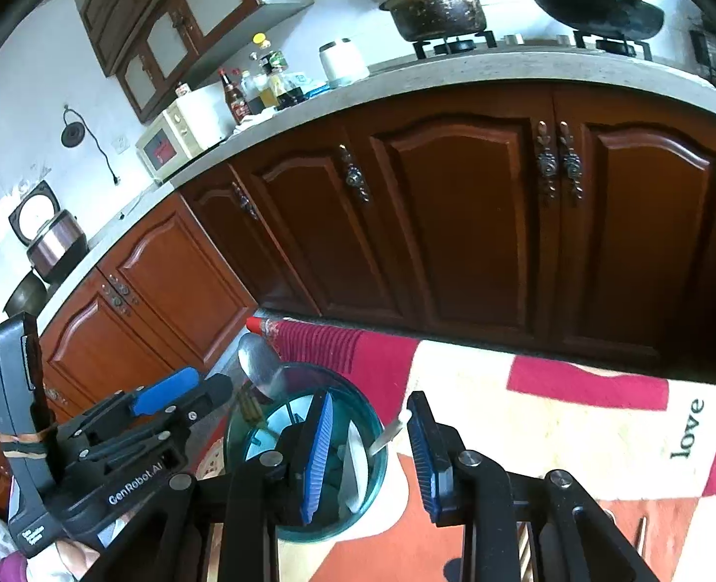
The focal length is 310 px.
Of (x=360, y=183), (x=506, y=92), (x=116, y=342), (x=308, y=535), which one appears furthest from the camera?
(x=116, y=342)

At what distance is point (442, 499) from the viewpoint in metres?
0.06

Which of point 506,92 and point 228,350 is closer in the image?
point 506,92

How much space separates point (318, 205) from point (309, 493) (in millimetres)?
756

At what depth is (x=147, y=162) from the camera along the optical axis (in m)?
1.21

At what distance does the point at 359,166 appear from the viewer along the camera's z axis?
2.044ft

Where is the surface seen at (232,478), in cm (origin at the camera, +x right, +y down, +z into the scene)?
(-3.3, 4.8, 6.4)

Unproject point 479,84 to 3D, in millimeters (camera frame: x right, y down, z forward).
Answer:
(191, -342, 384)

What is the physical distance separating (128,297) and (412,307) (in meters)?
0.98

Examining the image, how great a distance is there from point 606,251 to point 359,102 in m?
0.56

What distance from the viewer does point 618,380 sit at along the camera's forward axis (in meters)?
0.18

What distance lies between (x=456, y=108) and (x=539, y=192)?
8.30 inches

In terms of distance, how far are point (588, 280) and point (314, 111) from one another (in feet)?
2.21

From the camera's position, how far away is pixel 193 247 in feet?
3.55

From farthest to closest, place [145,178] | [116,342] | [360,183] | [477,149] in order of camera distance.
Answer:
[145,178] → [116,342] → [360,183] → [477,149]

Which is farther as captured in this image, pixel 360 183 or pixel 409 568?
pixel 360 183

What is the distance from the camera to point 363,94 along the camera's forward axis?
476 mm

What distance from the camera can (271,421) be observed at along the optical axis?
0.704ft

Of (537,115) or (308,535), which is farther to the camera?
(537,115)

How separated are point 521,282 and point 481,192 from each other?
24.0 centimetres

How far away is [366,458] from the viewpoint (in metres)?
0.16

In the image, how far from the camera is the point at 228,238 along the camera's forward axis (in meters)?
1.08

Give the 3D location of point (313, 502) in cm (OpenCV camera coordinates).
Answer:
(-1.2, 5.5, 6.6)
